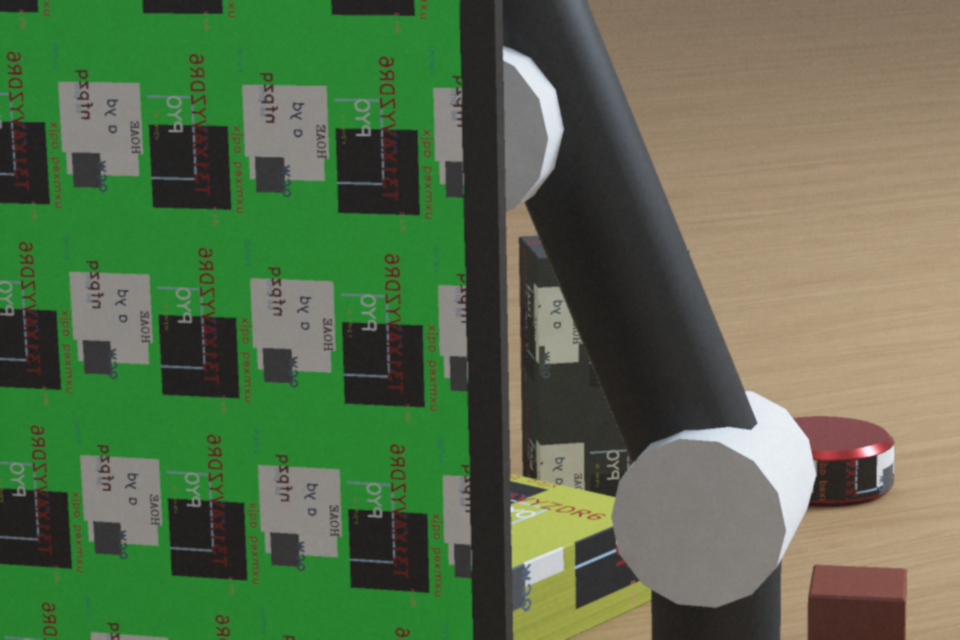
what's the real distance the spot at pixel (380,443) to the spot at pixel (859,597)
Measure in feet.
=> 1.9
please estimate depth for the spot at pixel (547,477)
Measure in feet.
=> 4.8
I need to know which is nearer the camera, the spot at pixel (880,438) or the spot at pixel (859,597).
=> spot at pixel (859,597)
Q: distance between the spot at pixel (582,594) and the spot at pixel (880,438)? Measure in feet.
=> 1.0
